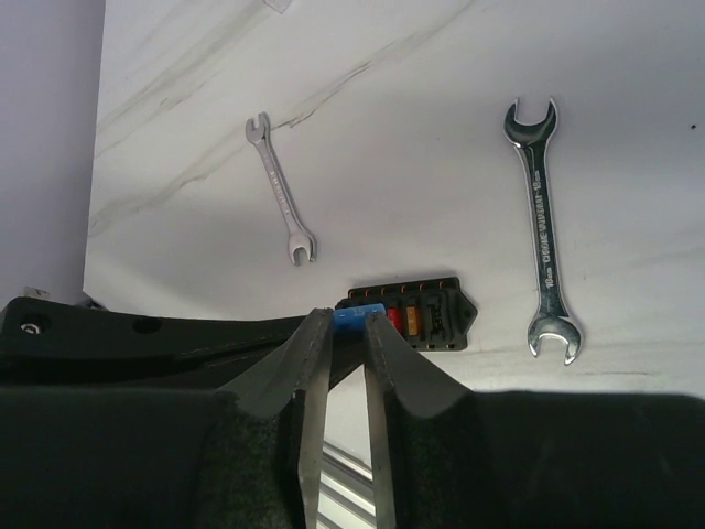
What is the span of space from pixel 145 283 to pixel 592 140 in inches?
20.29

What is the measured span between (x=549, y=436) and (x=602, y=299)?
266 mm

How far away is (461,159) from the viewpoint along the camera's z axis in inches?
12.10

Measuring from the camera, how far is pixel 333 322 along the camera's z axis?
0.14 m

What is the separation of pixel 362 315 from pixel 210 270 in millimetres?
366

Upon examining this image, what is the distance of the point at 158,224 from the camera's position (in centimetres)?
53.1

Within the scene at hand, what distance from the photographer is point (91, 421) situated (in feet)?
0.10

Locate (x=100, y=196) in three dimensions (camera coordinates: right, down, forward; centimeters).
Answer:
(-36.4, -10.1, 61.3)

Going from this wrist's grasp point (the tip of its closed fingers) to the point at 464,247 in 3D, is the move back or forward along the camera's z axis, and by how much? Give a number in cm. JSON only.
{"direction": "forward", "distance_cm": 16.0}

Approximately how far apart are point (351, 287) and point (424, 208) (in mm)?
91

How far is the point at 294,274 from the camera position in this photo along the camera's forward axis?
40.2 centimetres

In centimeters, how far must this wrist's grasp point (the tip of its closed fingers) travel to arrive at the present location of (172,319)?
6.0

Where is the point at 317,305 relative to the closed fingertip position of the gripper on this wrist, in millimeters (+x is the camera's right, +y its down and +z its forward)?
(-28, 16, 240)

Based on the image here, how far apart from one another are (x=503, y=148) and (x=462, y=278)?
93 mm

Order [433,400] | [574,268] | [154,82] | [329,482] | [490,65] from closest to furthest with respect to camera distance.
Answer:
[433,400] < [574,268] < [490,65] < [329,482] < [154,82]

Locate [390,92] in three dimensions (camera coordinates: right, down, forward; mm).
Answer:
(27, -137, 338)

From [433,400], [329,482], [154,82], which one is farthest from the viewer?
[154,82]

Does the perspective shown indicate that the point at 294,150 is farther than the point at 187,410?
Yes

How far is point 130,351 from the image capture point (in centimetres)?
14.2

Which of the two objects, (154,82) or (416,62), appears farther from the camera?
(154,82)

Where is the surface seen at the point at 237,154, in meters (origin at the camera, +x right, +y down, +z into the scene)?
(-0.121, -0.115, 0.442)

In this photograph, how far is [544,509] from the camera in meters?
0.03

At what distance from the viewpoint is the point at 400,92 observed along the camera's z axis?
0.33 m

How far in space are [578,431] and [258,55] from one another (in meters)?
0.46

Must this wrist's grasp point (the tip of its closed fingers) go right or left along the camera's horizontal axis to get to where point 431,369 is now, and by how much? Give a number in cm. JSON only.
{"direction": "right", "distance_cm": 2.2}

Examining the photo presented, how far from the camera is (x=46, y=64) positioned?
1.905ft

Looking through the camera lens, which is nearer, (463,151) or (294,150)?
(463,151)
